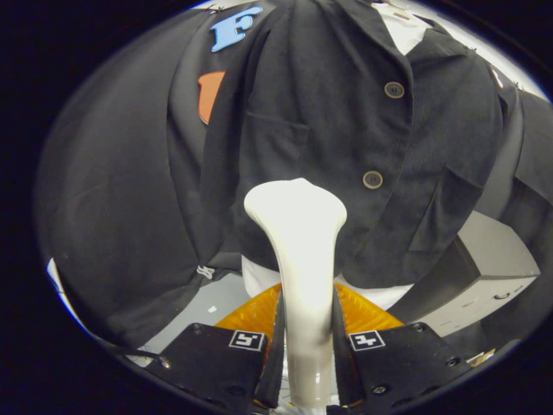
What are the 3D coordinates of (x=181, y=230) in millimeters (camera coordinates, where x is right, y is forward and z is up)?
(-543, 968, -141)

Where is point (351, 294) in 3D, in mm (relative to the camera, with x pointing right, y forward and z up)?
(50, 111, -70)

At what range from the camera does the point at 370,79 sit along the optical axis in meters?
0.132

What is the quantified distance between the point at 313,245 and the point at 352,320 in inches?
2.45

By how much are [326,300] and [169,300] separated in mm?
1365

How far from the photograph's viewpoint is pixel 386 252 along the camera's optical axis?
0.224 metres

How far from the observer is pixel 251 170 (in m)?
0.218

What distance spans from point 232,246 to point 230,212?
99.4 centimetres

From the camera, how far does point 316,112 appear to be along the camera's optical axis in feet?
0.546

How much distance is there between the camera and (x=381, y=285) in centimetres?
24.8

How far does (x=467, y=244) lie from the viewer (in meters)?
0.197

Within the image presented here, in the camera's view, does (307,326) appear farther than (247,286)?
No

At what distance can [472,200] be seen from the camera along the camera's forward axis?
0.149m

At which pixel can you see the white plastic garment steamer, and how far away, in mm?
[300, 253], 120 mm

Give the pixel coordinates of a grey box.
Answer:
[491, 271]

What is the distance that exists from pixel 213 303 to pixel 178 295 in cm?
27.1

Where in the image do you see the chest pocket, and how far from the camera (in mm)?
(275, 144), 193 mm

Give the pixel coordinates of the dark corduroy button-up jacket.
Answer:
(341,144)

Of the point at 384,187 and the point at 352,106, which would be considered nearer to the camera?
the point at 352,106

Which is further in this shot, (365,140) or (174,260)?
(174,260)

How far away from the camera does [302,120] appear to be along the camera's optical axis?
0.175 m
